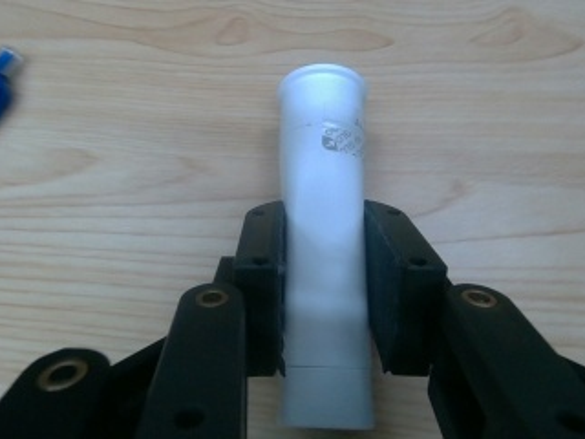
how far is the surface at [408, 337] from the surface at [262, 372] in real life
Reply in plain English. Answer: 0.030 m or so.
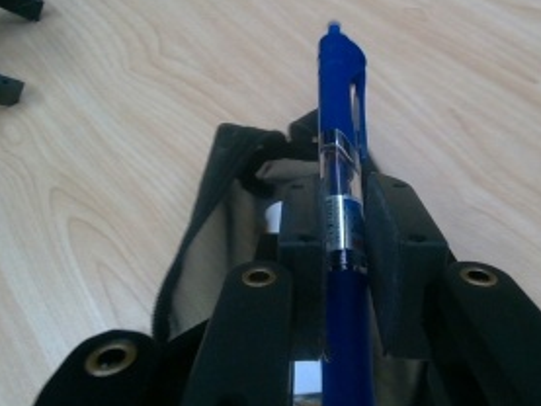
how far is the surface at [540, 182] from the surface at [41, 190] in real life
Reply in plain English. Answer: 0.306 m or so.
